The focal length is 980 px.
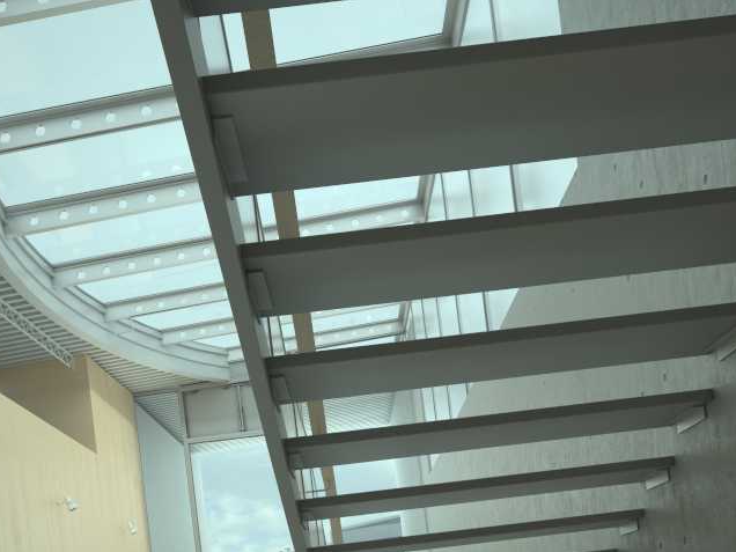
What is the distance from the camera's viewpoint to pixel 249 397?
17.1 meters

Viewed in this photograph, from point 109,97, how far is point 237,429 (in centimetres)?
874

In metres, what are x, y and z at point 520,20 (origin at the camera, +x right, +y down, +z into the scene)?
(0.90, -1.42, 6.62)

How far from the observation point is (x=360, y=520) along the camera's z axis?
16.4 meters

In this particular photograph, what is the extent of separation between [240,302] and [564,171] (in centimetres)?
337

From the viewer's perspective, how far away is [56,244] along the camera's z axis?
38.4 ft

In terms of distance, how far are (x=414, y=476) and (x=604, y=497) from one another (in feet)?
38.9

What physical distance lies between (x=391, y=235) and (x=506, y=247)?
0.34 m

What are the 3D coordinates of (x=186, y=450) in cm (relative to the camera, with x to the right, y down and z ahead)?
(-308, 284, 1669)

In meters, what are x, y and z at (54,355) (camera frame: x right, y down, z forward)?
(-4.12, 1.01, 13.30)

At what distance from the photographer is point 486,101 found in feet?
7.86

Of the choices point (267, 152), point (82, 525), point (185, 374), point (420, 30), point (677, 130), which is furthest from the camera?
point (185, 374)

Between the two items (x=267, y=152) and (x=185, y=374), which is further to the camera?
(x=185, y=374)

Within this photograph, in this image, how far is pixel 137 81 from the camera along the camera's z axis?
8.96 meters

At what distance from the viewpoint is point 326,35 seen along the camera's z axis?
8.94 m

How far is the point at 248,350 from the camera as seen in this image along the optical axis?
2838 millimetres

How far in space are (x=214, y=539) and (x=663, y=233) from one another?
571 inches

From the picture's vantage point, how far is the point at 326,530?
16297 mm

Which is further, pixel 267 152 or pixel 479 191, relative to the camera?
pixel 479 191

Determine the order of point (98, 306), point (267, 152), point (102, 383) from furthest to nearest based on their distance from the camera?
1. point (102, 383)
2. point (98, 306)
3. point (267, 152)

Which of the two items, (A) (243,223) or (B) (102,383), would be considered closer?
(A) (243,223)

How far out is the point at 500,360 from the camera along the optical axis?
129 inches

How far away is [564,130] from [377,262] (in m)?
0.56
